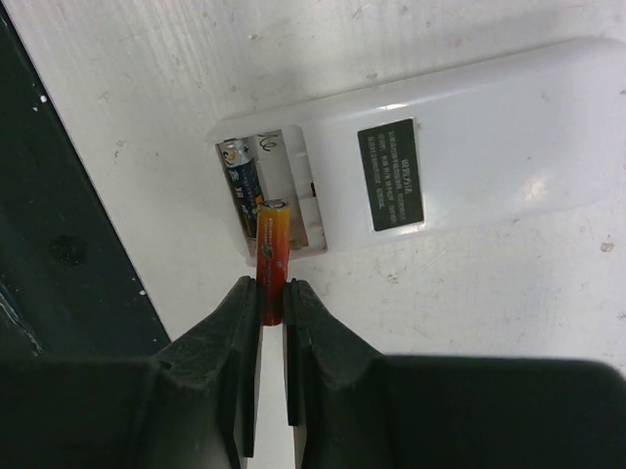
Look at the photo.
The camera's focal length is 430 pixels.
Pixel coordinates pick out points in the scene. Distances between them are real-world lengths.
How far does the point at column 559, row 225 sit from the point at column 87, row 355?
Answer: approx 9 inches
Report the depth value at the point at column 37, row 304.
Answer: Maybe 7 inches.
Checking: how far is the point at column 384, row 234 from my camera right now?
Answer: Roughly 6 inches from the viewpoint.
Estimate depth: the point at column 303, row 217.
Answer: It's about 6 inches away.
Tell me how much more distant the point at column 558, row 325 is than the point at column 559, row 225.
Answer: Just about 1 inch.
